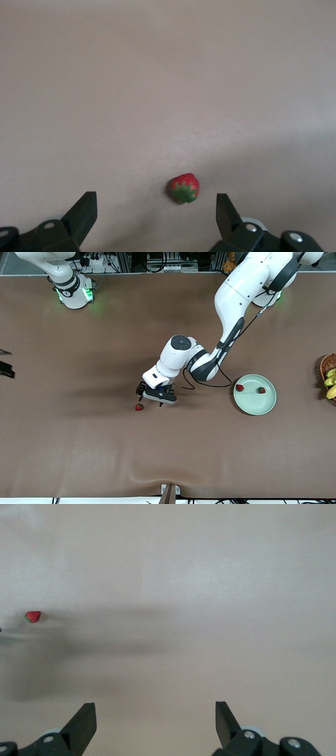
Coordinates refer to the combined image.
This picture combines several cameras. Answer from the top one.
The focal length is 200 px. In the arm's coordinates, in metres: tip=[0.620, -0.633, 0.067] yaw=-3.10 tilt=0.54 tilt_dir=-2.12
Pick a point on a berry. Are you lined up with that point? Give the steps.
Berry: at (184, 187)
Where the gripper would land: (141, 204)
Error right in the image ≈ 0.040 m
Error up in the image ≈ 0.017 m
Image right, in the arm's axes = (cos(yaw), sin(yaw)) = (cos(-3.10), sin(-3.10)) = (-0.999, -0.042)
Image up, in the arm's axes = (-sin(yaw), cos(yaw)) = (0.042, -0.999)
Move = error right × image right + error up × image up = 0.040 × (-0.999, -0.042) + 0.017 × (0.042, -0.999) = (-0.039, -0.019) m
Target = tip + move = (0.620, -0.633) + (-0.039, -0.019) = (0.581, -0.652) m
Length of the move = √((-0.039)² + (-0.019)²) = 0.043 m
Lined up (within 0.02 m)? 0.043 ≥ 0.02, so no
